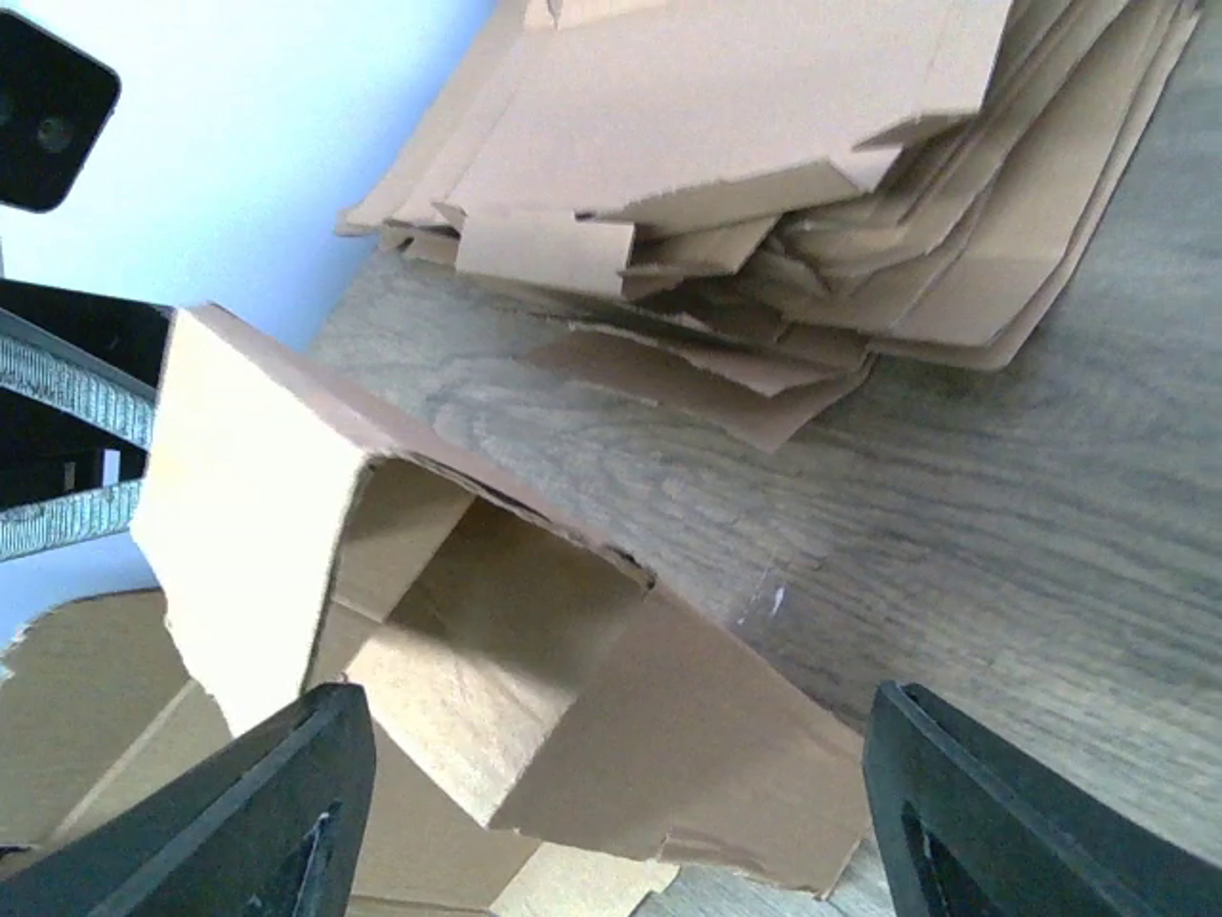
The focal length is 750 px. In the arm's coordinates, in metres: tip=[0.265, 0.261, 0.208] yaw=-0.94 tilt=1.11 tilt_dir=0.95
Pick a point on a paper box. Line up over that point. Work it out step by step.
Paper box: pixel (319, 539)
Where the gripper would land: (952, 858)
Error right in the picture: about -0.022 m
Error up in the picture: about 0.019 m
Picture right, in the arm's axes = (cos(yaw), sin(yaw)) = (cos(-0.94), sin(-0.94)) = (0.590, -0.808)
Picture up, in the arm's axes = (-sin(yaw), cos(yaw)) = (0.808, 0.590)
Move = error right * picture right + error up * picture up = -0.022 * (0.590, -0.808) + 0.019 * (0.808, 0.590) = (0.002, 0.029) m
Goal = tip + move = (0.265, 0.261) + (0.002, 0.029) = (0.267, 0.290) m
Length of the move = sqrt(0.002^2 + 0.029^2) = 0.029 m
Lined up before the move (within 0.02 m)? 0.029 >= 0.02, so no
